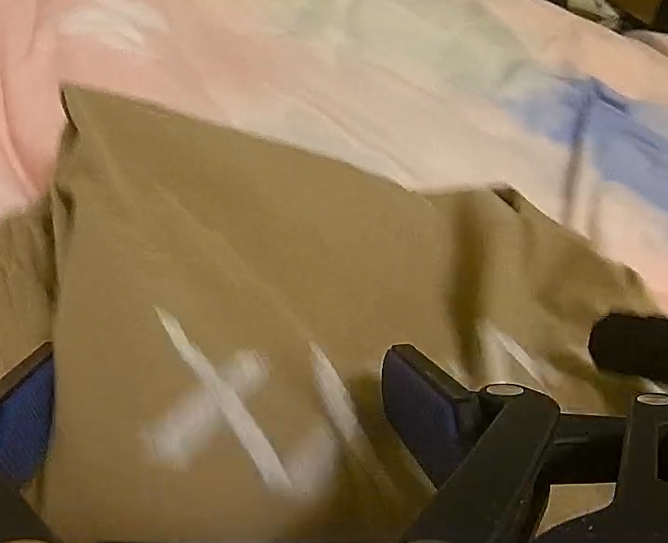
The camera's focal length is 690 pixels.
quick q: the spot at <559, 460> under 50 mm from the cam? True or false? false
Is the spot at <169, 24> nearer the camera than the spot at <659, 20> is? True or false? true
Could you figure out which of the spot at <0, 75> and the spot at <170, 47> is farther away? the spot at <170, 47>
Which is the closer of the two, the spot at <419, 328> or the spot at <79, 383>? the spot at <79, 383>
